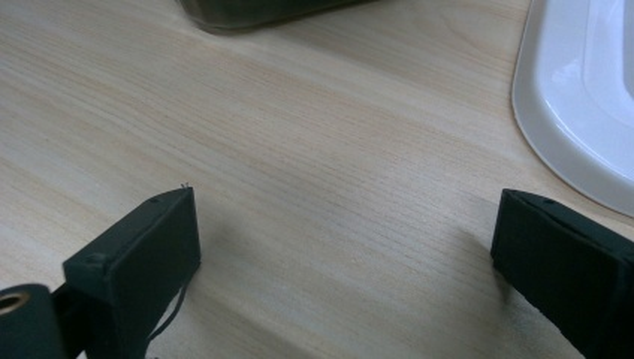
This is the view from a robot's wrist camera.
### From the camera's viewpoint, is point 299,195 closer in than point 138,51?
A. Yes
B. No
A. Yes

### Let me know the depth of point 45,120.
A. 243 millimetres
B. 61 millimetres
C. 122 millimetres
C. 122 millimetres

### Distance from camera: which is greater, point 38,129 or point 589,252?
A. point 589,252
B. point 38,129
B. point 38,129

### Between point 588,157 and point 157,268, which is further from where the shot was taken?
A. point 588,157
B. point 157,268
A. point 588,157

